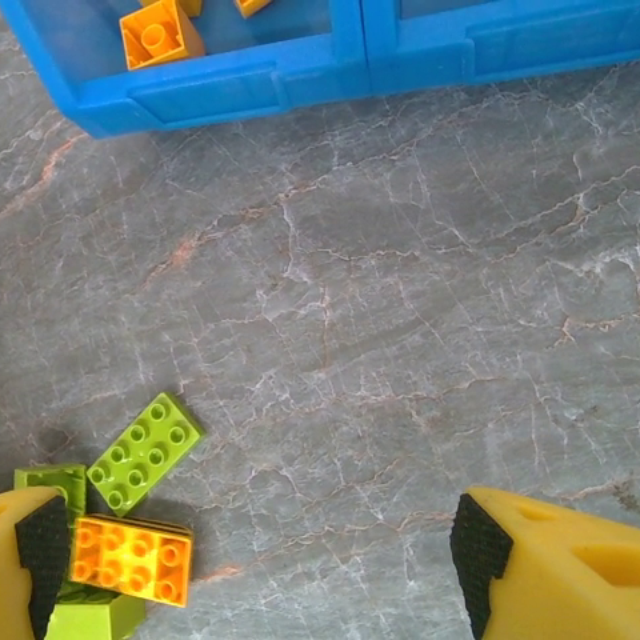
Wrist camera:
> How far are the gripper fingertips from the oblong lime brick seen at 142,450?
19.2 cm.
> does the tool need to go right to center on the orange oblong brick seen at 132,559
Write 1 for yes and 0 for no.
0
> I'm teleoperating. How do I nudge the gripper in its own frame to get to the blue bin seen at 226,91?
Left: 1.5 cm, then up: 6.0 cm, then forward: 19.7 cm.
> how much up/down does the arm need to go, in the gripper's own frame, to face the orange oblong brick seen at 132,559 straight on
Down: 14.7 cm.
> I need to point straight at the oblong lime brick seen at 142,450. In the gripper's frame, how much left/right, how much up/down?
Left: 6.1 cm, then down: 11.0 cm.
